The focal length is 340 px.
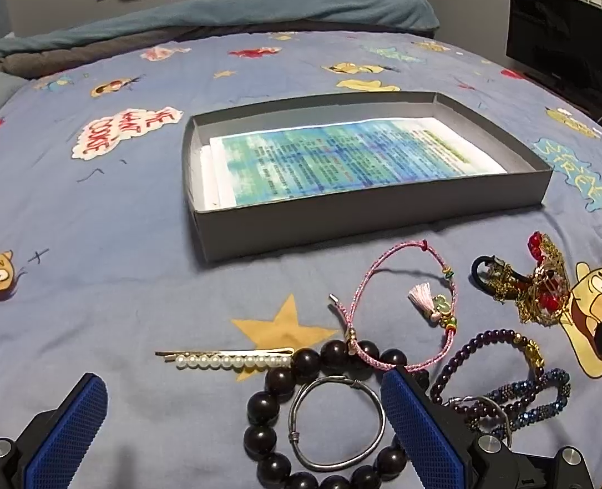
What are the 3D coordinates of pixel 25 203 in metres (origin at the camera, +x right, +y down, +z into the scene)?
(-0.279, -0.051, 0.266)

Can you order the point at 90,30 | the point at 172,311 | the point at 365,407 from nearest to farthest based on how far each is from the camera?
the point at 365,407 → the point at 172,311 → the point at 90,30

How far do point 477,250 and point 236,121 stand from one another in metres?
0.25

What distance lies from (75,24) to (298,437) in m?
2.52

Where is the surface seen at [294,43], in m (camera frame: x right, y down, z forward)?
(0.003, -0.548, 0.819)

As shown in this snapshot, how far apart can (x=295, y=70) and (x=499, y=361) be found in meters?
0.57

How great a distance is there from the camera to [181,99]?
1.539 feet

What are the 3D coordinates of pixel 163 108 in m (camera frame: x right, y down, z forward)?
(-0.189, -0.202, 0.438)

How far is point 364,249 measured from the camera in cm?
20.9

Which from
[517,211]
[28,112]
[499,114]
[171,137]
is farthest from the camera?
[28,112]

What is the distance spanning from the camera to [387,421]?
144 mm

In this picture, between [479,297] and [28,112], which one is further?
[28,112]

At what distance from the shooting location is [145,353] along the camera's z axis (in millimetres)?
152

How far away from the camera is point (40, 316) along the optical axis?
156 millimetres

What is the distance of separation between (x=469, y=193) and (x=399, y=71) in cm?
48.8

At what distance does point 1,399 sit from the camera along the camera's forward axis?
4.44 inches

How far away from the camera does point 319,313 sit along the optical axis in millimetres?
176

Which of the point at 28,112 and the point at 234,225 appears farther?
the point at 28,112

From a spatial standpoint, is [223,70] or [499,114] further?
[223,70]

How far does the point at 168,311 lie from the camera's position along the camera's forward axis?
172 millimetres

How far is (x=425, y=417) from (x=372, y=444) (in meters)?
0.07

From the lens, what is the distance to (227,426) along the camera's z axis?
0.442 feet

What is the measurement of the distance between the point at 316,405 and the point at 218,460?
0.05 metres
